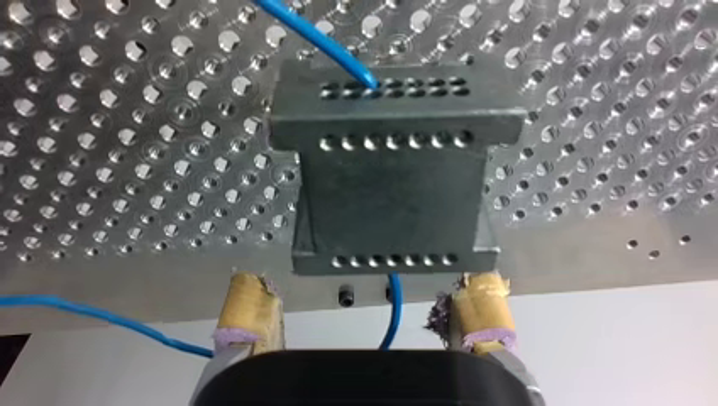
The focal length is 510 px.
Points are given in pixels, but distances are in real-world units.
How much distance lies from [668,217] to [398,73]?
0.255 m

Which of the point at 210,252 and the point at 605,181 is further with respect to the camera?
the point at 210,252

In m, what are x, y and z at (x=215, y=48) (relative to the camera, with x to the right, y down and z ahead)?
(-0.061, -0.071, 0.215)

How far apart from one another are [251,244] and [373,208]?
0.206 m

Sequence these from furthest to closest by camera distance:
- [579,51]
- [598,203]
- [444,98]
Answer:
[598,203] > [579,51] > [444,98]

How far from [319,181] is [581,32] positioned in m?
0.175

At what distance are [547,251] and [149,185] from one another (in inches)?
8.72

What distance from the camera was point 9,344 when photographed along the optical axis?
0.861m

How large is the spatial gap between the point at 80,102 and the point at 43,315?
167 millimetres

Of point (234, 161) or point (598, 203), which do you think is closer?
point (234, 161)

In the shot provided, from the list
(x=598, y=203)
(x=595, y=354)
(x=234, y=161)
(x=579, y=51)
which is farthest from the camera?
(x=595, y=354)

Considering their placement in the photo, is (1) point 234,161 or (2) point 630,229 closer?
(1) point 234,161

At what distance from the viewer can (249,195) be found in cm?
26.5

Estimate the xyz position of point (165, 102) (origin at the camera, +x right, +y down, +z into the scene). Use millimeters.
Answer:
(-88, -52, 230)

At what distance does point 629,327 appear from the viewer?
0.575 metres

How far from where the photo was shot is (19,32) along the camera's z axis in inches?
8.25

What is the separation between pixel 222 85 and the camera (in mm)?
226

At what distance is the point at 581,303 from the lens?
61.6 cm

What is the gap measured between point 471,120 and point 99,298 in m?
0.306

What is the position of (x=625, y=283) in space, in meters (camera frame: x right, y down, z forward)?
(0.162, 0.040, 0.314)

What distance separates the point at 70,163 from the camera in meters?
0.252

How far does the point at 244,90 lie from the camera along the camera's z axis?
22.8 cm

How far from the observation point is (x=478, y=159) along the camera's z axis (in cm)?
8.1
